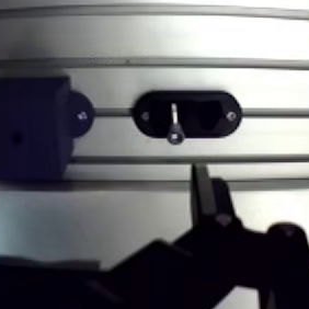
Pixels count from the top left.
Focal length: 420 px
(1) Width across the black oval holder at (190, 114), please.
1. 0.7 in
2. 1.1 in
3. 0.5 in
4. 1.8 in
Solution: 4. 1.8 in
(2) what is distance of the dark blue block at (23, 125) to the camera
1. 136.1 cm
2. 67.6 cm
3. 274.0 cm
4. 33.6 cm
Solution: 4. 33.6 cm
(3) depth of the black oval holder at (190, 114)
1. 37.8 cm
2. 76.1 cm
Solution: 1. 37.8 cm
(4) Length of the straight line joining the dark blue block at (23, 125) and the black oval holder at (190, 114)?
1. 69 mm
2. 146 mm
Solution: 2. 146 mm
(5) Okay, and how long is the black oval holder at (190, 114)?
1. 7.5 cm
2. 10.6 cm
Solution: 2. 10.6 cm
